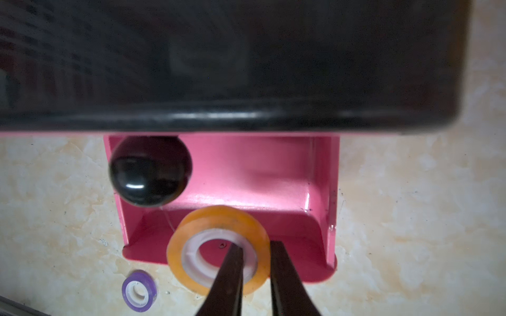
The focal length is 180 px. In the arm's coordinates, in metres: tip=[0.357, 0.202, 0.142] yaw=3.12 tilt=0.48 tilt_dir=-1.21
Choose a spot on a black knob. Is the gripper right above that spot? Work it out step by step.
Black knob: at (149, 170)
Going straight down, the gripper lands at: (255, 256)
Offset right in the picture ≈ -0.035 m
Offset up in the picture ≈ 0.045 m
Picture right, in the arm's axes = (cos(yaw), sin(yaw)) = (cos(3.12), sin(3.12)) = (-1.000, 0.022)
Picture up, in the arm's axes = (-sin(yaw), cos(yaw)) = (-0.022, -1.000)
Move = offset right × picture right + offset up × picture up = -0.035 × (-1.000, 0.022) + 0.045 × (-0.022, -1.000) = (0.034, -0.046) m
New position = tip + move = (0.357, 0.202) + (0.034, -0.046) = (0.391, 0.156) m
Distance to move = √(0.034² + (-0.046)²) = 0.057 m
Lined up (within 0.02 m)? 0.057 ≥ 0.02, so no
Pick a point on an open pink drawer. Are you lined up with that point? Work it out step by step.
Open pink drawer: at (260, 175)
Going straight down, the gripper lands at: (255, 256)
Offset right in the picture ≈ -0.009 m, ignoring height (the point only appears right of the landing spot because of the viewpoint)
Offset up in the picture ≈ 0.032 m
Picture right, in the arm's axes = (cos(yaw), sin(yaw)) = (cos(3.12), sin(3.12)) = (-1.000, 0.022)
Picture up, in the arm's axes = (-sin(yaw), cos(yaw)) = (-0.022, -1.000)
Move = offset right × picture right + offset up × picture up = -0.009 × (-1.000, 0.022) + 0.032 × (-0.022, -1.000) = (0.008, -0.032) m
New position = tip + move = (0.357, 0.202) + (0.008, -0.032) = (0.365, 0.170) m
Distance to move = √(0.008² + (-0.032)²) = 0.033 m
Lined up (within 0.02 m)? 0.033 ≥ 0.02, so no
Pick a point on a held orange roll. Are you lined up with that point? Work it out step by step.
Held orange roll: at (219, 218)
Going straight down, the gripper lands at: (255, 256)
Offset right in the picture ≈ -0.015 m
Offset up in the picture ≈ 0.022 m
Picture right, in the arm's axes = (cos(yaw), sin(yaw)) = (cos(3.12), sin(3.12)) = (-1.000, 0.022)
Picture up, in the arm's axes = (-sin(yaw), cos(yaw)) = (-0.022, -1.000)
Move = offset right × picture right + offset up × picture up = -0.015 × (-1.000, 0.022) + 0.022 × (-0.022, -1.000) = (0.015, -0.022) m
New position = tip + move = (0.357, 0.202) + (0.015, -0.022) = (0.372, 0.180) m
Distance to move = √(0.015² + (-0.022)²) = 0.027 m
Lined up (within 0.02 m)? 0.027 ≥ 0.02, so no
